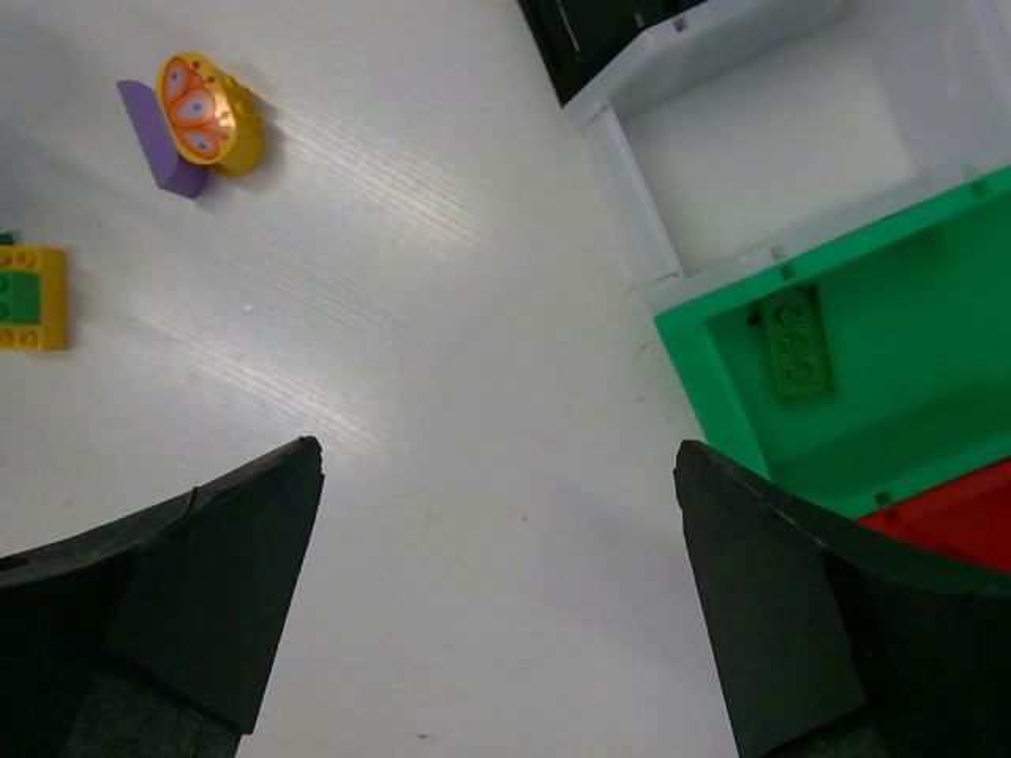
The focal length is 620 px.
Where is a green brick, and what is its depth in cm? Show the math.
Location: (19, 288)
Edges: (20, 272), (20, 324)
Size in the image = 324 - 272 = 52 px
Actual size ~ 3.0 cm
Distance = focal length * actual size / size in the image = 620 * 3.0 / 52 = 35.8 cm
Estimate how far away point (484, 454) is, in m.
0.375
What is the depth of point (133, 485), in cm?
39.5
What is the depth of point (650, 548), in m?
0.370
